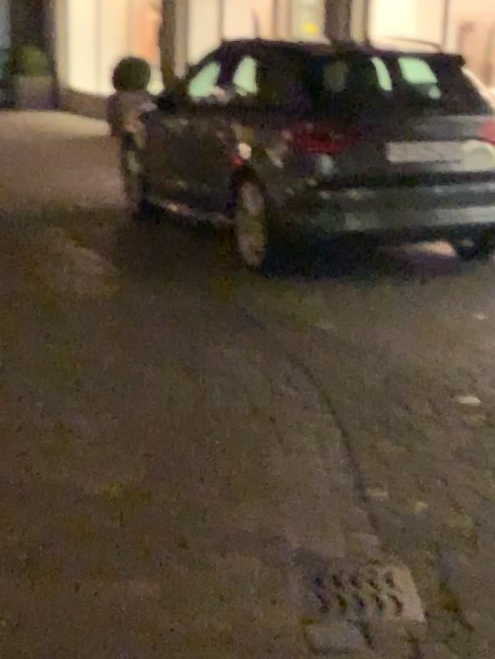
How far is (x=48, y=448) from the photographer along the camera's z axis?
14.9 feet

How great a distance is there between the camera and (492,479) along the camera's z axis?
4421 millimetres

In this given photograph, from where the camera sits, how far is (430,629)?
327cm

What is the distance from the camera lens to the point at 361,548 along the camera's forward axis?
3.82m

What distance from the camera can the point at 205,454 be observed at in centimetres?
459
